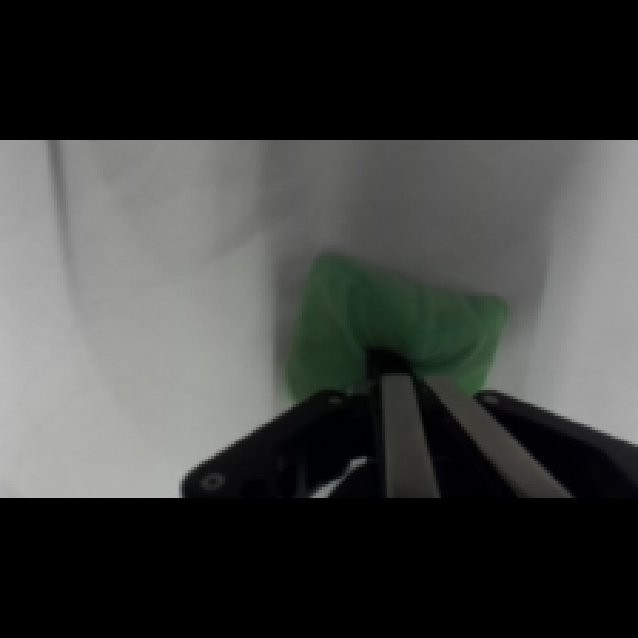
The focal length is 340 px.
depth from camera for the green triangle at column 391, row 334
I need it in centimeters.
15.2 cm
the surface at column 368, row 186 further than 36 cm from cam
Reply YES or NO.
NO
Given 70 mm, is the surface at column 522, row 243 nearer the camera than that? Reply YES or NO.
NO
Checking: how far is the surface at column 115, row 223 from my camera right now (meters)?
0.165 m
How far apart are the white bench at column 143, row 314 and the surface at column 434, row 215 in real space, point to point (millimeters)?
152 mm
